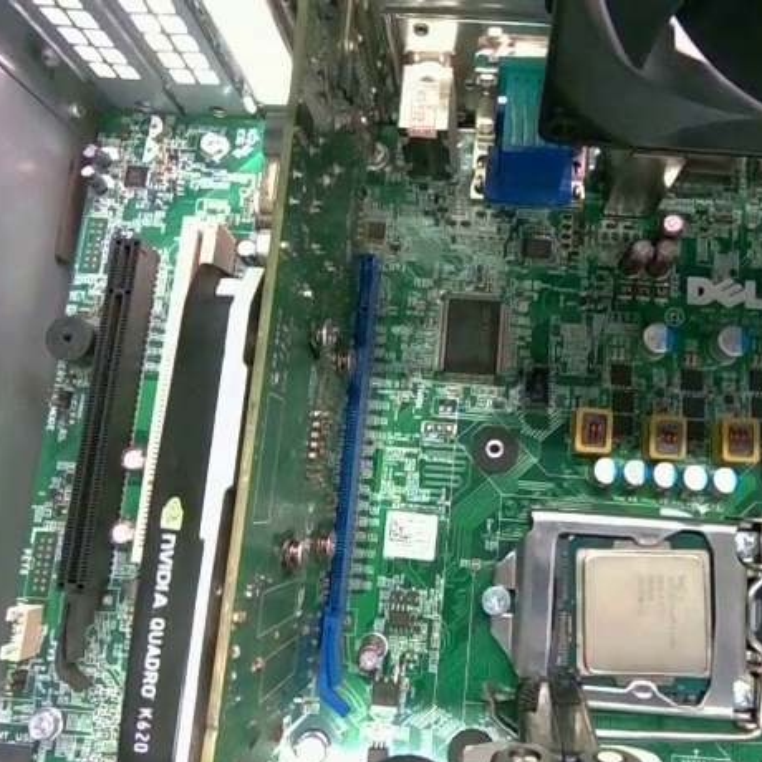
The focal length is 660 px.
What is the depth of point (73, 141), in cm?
17.7
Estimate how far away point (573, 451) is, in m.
0.17
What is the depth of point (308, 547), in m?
0.13
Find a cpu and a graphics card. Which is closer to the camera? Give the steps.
Cpu: at (643, 610), depth ≈ 15.9 cm
Graphics card: at (207, 530), depth ≈ 9.7 cm
Comparison: 9.7 < 15.9
Closer to the camera: graphics card
